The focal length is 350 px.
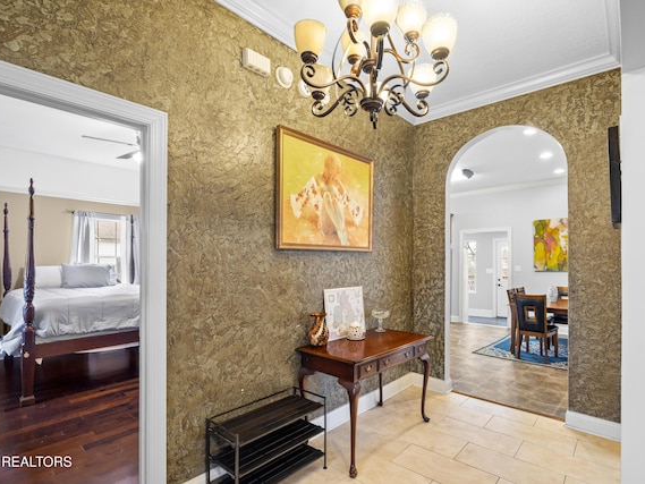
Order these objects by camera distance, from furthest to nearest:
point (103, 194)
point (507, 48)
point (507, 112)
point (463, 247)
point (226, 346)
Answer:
1. point (463, 247)
2. point (103, 194)
3. point (507, 112)
4. point (507, 48)
5. point (226, 346)

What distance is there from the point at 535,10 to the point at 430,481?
3036 mm

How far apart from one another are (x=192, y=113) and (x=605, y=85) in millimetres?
3116

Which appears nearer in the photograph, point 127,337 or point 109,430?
point 109,430

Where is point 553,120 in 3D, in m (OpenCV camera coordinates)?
(2.01, -1.05, 2.97)

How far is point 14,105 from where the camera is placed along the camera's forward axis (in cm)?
377

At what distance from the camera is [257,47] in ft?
7.60

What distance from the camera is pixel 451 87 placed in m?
3.23

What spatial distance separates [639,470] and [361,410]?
2006 millimetres

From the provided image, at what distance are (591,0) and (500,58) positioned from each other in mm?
682

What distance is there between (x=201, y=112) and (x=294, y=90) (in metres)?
0.81

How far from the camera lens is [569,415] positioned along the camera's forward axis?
9.14 ft

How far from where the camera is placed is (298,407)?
2230 mm

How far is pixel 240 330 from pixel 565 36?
120 inches

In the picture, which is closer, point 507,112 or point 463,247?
point 507,112

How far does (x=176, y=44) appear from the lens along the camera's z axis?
1904 mm

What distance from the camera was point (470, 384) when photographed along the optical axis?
3746 millimetres

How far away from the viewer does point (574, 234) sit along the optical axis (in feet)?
9.32

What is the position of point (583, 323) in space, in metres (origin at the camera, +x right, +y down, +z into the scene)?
(2.12, 0.66, 2.77)

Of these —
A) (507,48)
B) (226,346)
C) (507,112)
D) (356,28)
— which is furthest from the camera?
(507,112)

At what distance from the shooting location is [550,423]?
2.85 meters

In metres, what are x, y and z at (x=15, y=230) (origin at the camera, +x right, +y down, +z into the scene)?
(-4.75, -0.18, 5.54)

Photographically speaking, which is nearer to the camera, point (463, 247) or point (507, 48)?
point (507, 48)
